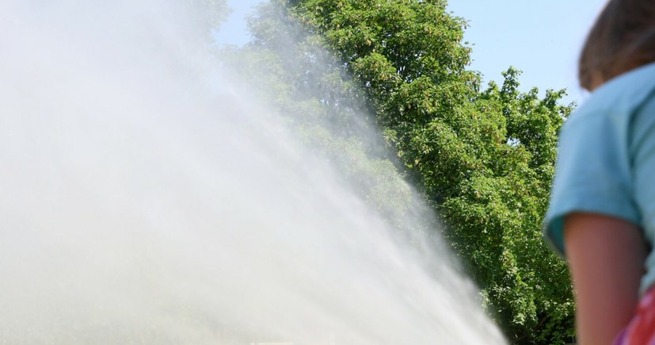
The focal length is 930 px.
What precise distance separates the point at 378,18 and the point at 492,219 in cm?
691

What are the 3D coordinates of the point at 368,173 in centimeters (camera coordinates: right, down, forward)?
(108, 2, 2462)

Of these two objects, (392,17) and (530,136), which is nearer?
(392,17)

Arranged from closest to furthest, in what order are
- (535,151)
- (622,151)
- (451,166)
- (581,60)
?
(622,151) → (581,60) → (451,166) → (535,151)

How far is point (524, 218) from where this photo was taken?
28.2 m

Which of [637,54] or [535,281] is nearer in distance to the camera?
[637,54]

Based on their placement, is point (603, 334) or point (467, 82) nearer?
point (603, 334)

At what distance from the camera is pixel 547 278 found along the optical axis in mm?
30213

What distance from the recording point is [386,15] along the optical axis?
27.9 metres

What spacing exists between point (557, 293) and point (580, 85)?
3118cm

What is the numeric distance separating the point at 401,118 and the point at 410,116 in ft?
0.87

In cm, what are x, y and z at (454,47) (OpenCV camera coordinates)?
(369, -366, 2746)

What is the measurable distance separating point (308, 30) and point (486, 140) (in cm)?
624

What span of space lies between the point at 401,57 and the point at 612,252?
2702 centimetres

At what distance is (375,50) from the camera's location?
27.3 metres

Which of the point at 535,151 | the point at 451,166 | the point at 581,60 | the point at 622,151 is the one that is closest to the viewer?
the point at 622,151

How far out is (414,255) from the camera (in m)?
25.8

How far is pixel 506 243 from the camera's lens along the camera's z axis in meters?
26.9

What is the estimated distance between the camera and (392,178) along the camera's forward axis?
24.7 m

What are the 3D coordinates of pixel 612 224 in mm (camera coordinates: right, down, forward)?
(330, 61, 1096)

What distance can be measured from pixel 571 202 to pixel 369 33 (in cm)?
2604

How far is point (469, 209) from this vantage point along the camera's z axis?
25.7m

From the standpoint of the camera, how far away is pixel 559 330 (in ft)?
124
